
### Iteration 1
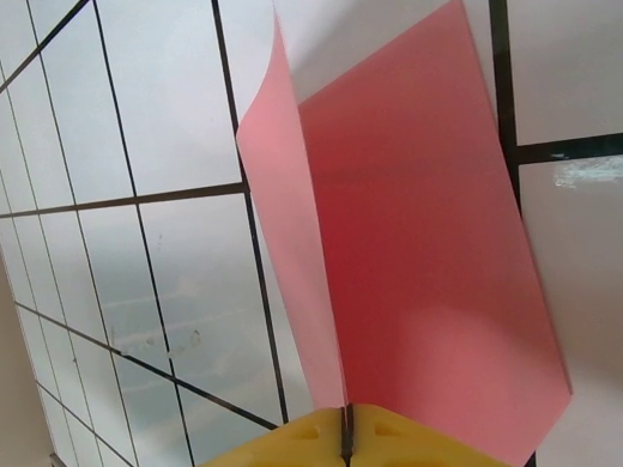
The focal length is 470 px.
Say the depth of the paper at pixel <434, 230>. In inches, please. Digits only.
4.6
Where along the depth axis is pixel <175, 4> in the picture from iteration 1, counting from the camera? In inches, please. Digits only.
7.3

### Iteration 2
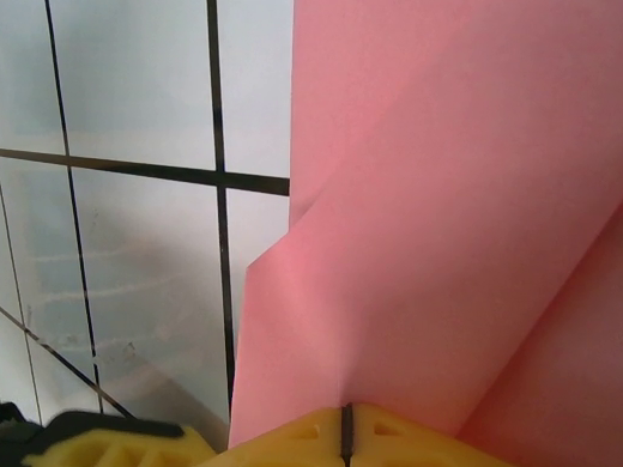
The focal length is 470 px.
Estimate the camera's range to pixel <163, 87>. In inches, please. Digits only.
5.3
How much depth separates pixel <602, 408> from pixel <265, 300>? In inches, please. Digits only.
1.7
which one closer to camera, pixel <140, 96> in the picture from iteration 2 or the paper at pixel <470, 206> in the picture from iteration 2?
paper at pixel <470, 206> in the picture from iteration 2

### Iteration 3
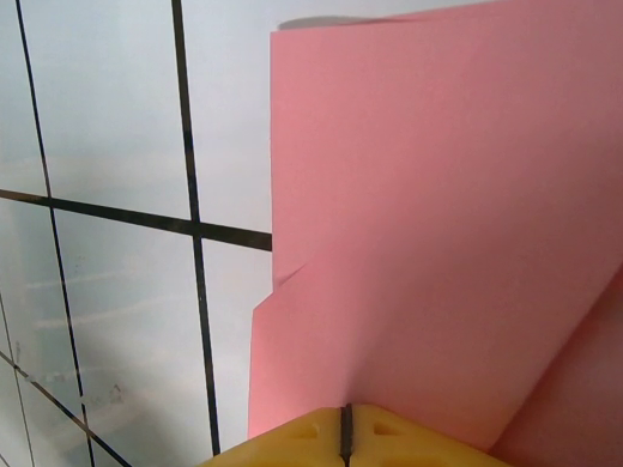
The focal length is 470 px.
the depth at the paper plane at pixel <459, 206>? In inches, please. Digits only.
2.8
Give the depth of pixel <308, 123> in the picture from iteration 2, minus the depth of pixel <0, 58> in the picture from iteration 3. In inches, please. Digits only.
-4.1
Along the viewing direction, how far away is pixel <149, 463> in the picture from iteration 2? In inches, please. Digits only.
5.0
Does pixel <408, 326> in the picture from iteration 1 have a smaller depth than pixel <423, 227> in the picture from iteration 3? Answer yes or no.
No.
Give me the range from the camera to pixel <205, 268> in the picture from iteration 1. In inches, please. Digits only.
8.3
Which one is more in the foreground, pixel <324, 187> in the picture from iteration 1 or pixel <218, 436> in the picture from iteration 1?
pixel <324, 187> in the picture from iteration 1
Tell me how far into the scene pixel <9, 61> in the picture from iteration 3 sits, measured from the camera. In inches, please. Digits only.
7.6
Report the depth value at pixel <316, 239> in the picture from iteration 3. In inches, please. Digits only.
3.6
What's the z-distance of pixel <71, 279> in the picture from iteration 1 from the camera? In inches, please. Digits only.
14.6
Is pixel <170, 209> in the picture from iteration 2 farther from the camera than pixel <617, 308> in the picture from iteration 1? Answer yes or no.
Yes.
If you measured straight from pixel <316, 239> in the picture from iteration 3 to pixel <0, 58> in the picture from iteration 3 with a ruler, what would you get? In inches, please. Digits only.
7.1
